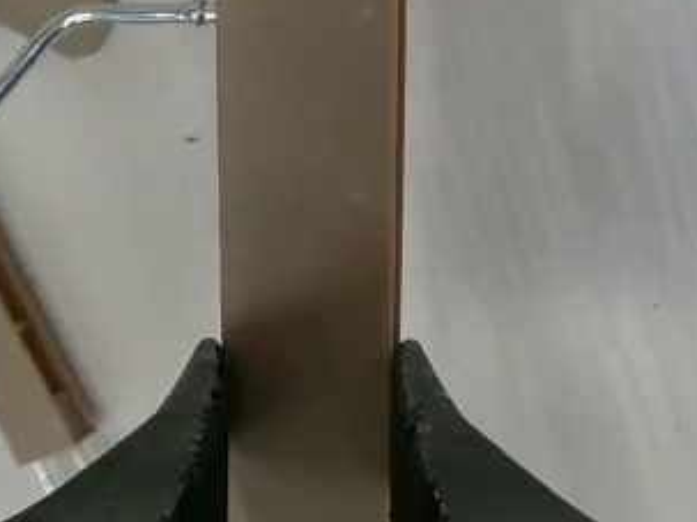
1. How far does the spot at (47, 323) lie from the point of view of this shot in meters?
0.270 m
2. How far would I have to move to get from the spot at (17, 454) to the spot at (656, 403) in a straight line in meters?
0.184 m
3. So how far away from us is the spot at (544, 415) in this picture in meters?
0.219 m
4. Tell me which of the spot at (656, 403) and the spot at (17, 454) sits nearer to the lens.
The spot at (656, 403)
